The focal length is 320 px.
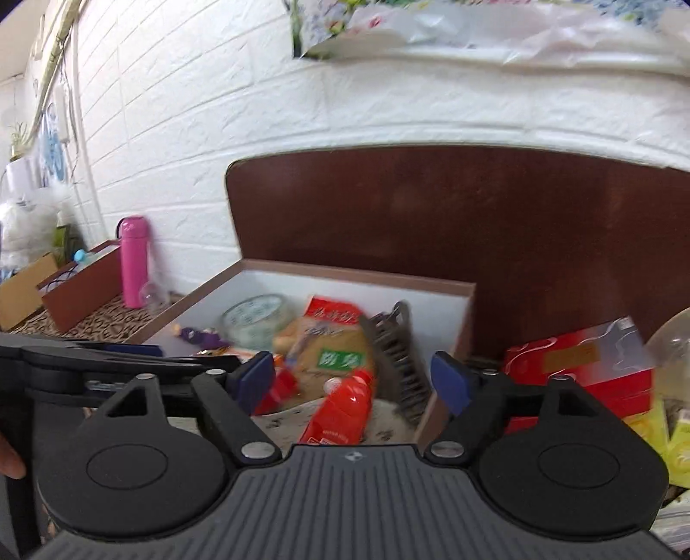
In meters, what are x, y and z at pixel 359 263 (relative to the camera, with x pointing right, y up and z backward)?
(0.005, 0.017, -0.357)

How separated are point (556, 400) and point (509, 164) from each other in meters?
0.223

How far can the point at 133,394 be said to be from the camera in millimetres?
69

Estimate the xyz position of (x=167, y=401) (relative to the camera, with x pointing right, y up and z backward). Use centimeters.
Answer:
(-5.1, -3.4, -7.3)

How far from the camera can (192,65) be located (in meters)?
0.354

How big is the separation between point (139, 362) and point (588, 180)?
0.327 m

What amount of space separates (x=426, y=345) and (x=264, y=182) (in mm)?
267

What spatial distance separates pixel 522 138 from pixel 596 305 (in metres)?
0.170

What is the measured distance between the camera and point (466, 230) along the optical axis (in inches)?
11.08

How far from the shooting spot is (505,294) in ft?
0.943

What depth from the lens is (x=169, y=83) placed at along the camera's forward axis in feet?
1.278

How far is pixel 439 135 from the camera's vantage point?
274mm

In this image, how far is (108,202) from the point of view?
2.183 feet

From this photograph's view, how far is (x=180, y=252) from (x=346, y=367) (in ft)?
1.519

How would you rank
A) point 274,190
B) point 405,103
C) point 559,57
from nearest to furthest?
1. point 559,57
2. point 405,103
3. point 274,190

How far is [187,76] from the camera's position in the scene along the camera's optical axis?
1.205 ft

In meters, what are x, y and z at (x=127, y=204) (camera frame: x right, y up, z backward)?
(-0.538, 0.174, -0.611)

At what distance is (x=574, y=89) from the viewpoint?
19.3cm

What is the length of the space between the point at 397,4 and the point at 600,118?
7.86 inches

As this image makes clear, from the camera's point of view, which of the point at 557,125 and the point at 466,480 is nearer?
the point at 466,480

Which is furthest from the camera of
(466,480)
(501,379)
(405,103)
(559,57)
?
(405,103)

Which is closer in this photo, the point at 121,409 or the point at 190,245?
the point at 121,409

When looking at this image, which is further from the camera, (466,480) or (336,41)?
(336,41)
